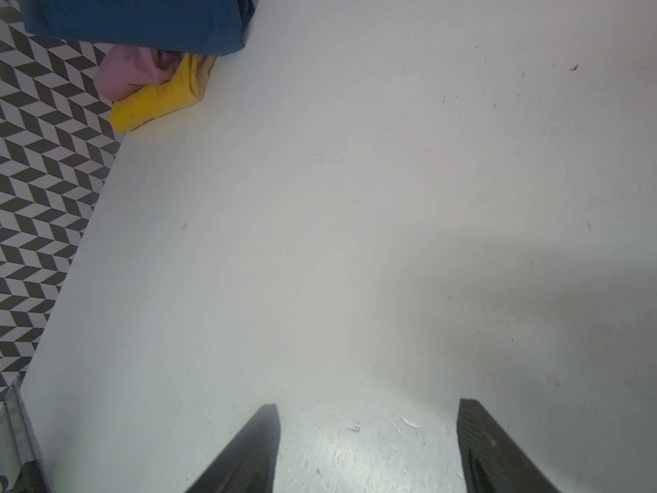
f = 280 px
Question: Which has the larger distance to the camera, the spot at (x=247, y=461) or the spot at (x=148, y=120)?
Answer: spot at (x=148, y=120)

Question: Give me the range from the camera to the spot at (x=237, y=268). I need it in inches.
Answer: 10.0

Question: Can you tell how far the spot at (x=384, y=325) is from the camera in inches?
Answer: 6.6

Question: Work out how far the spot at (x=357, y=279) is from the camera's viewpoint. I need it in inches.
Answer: 7.4

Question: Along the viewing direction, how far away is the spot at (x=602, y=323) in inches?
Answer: 4.6

